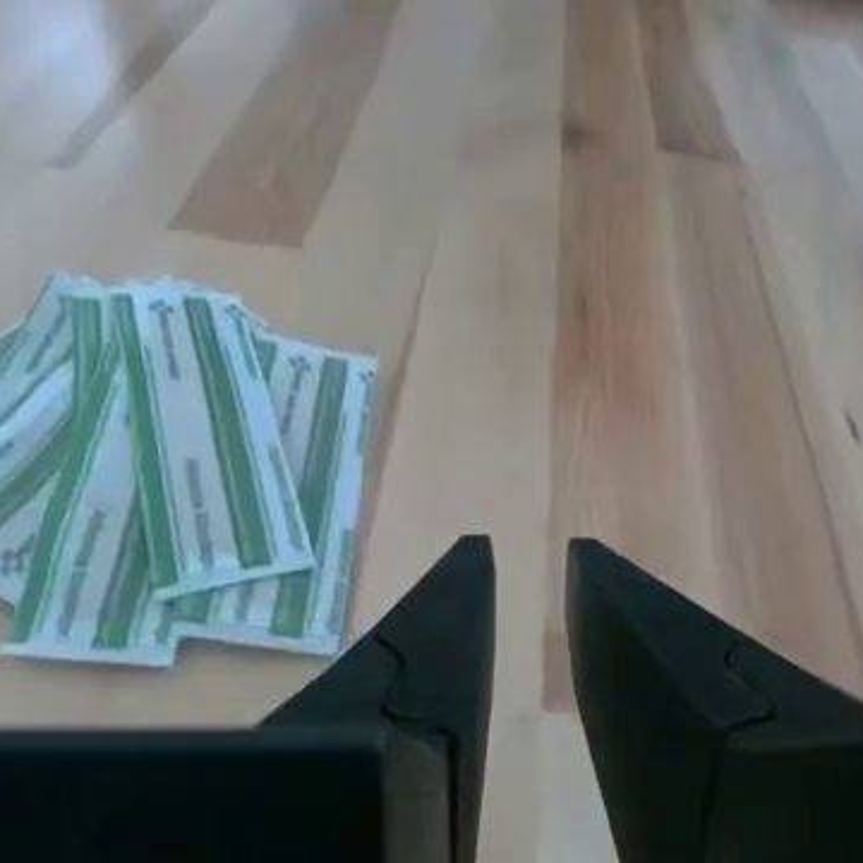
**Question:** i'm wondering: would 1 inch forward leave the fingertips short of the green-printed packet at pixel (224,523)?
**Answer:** Yes

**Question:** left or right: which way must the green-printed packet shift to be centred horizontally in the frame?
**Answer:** Right

